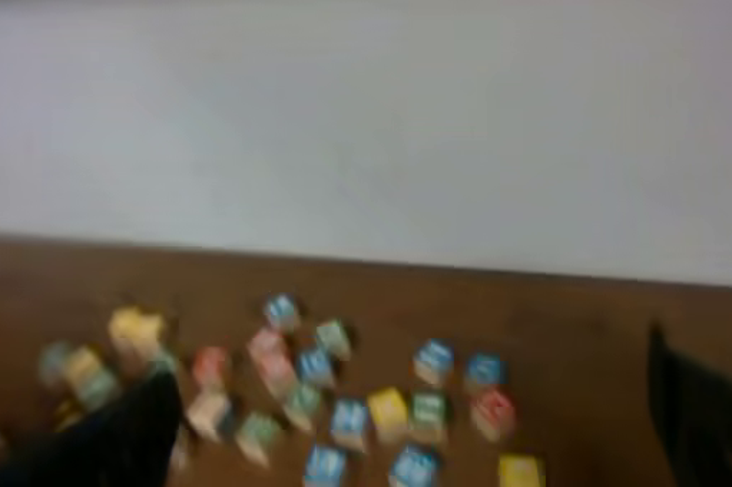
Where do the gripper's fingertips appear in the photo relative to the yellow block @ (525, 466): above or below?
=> Above
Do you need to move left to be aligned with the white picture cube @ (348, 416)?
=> Yes
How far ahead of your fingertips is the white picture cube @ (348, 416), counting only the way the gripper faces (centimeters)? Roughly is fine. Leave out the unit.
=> 26
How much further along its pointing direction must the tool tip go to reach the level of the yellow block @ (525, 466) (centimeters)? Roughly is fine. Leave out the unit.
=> 20
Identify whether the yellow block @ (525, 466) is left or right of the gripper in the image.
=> right
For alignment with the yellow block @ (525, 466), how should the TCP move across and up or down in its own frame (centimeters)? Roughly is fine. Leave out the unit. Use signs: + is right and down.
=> [10, 27]
